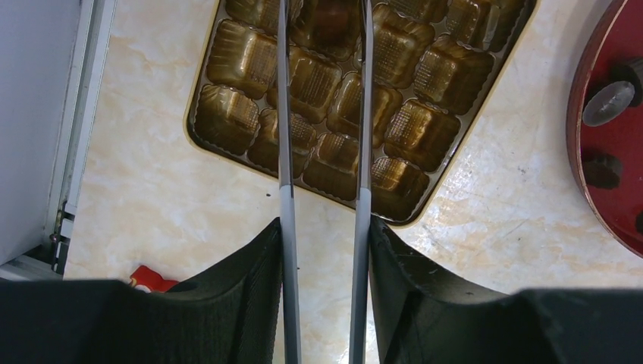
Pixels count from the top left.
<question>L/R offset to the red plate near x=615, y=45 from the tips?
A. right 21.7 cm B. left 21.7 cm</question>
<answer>A. right 21.7 cm</answer>
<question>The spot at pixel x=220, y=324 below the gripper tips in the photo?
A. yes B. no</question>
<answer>A. yes</answer>
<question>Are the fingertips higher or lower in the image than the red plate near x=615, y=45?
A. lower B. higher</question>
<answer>A. lower</answer>
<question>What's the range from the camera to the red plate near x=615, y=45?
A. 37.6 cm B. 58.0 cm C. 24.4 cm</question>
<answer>C. 24.4 cm</answer>
